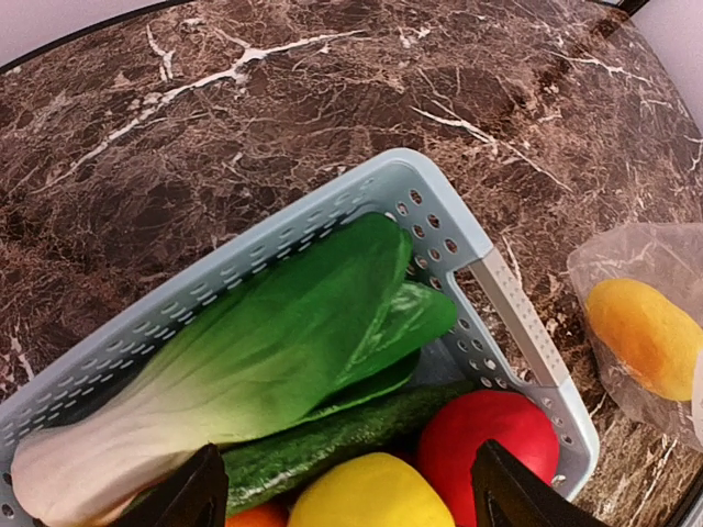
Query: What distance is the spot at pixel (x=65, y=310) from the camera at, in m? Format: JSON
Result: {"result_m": 0.190}
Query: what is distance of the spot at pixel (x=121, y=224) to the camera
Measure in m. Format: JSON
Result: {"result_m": 0.209}
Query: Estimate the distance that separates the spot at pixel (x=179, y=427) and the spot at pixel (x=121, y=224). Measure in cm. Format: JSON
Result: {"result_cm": 13.8}
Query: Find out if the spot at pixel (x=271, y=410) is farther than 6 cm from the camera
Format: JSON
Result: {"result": true}
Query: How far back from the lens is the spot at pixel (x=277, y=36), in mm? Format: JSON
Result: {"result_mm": 263}
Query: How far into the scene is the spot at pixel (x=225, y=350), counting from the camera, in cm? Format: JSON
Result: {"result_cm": 14.8}
